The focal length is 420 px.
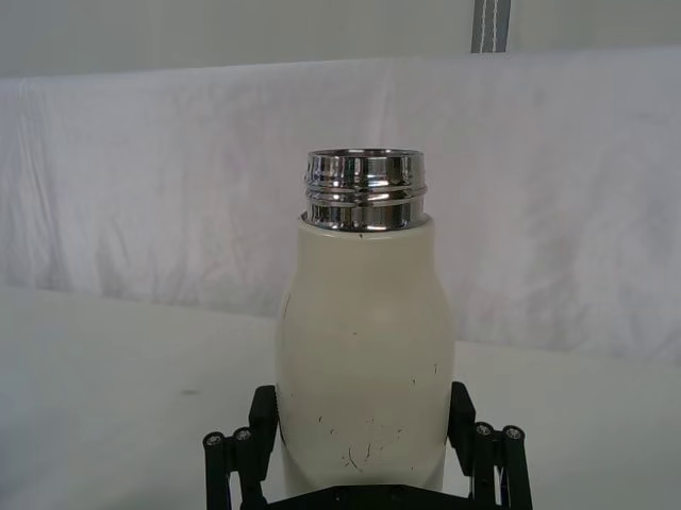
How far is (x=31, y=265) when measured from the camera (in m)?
0.695

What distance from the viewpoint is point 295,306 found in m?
0.143

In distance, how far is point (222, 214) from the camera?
57.4cm

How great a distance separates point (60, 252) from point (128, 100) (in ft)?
0.938

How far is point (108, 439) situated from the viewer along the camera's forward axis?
328 mm

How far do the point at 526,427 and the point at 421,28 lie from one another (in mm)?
598

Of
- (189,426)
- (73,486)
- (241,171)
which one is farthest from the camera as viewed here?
(241,171)

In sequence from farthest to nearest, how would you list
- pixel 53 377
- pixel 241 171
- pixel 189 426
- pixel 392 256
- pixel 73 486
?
pixel 241 171 → pixel 53 377 → pixel 189 426 → pixel 73 486 → pixel 392 256

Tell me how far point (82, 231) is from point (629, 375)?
2.440 feet

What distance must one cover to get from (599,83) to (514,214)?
0.153 m

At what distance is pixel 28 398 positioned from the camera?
377 mm

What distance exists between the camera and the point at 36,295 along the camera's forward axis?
0.612 m

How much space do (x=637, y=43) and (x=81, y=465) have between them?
2.660ft

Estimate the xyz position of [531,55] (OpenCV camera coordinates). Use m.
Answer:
(0.195, -0.215, 0.432)

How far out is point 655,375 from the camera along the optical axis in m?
0.398

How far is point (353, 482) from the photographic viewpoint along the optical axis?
145 mm

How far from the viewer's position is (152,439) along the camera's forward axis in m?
0.327

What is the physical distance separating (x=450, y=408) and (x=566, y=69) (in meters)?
0.412

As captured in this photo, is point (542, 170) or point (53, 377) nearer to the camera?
point (53, 377)

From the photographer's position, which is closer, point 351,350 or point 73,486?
point 351,350

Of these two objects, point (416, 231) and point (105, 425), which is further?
point (105, 425)

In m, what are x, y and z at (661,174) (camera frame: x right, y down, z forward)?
(0.327, -0.090, 0.428)

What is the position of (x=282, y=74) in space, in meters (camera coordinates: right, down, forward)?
(-0.074, -0.225, 0.501)
